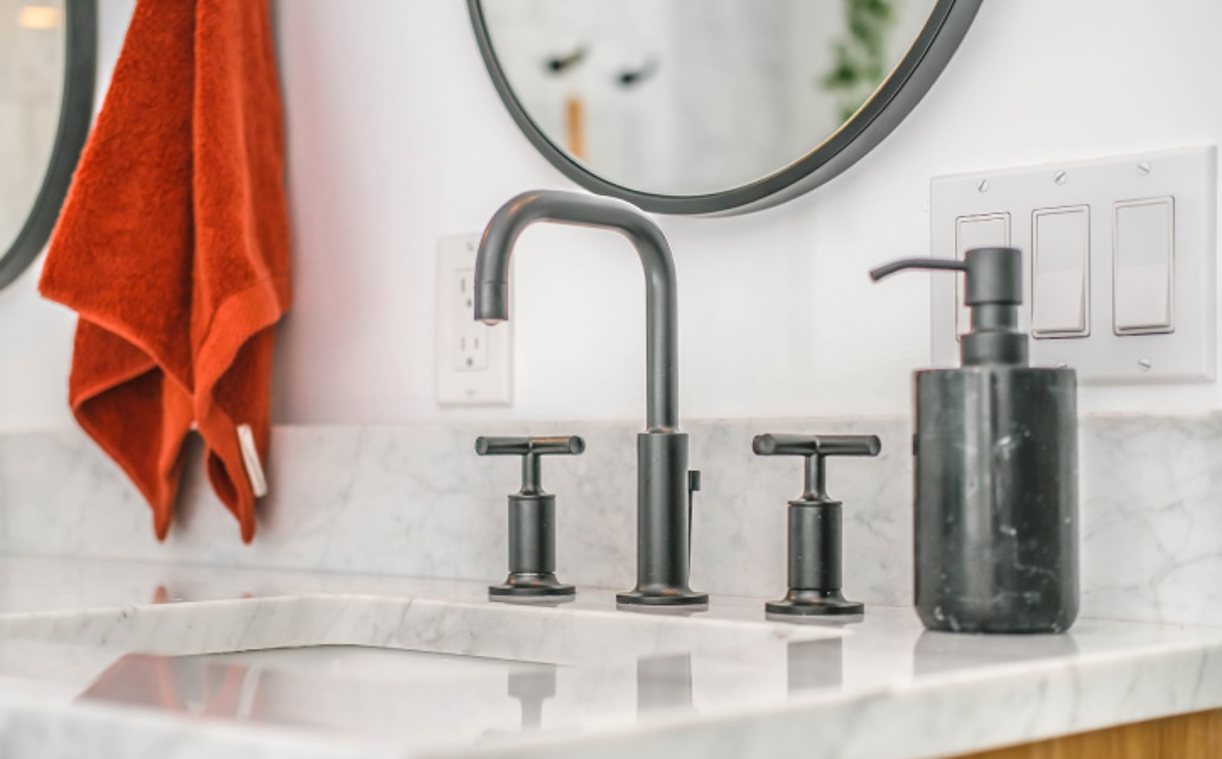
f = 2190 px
The bathroom faucet at x=660, y=380 vs the faucet base plate at x=662, y=597: which is larger in real life? the bathroom faucet
Roughly how long would you say the black soap dispenser bottle at x=993, y=468 is? 18.7 cm
How about the light switch plate at x=1103, y=199, does it exceed 40 cm across? no
Can you tell how far the light switch plate at x=1103, y=199 is from the camera? 118.9 cm
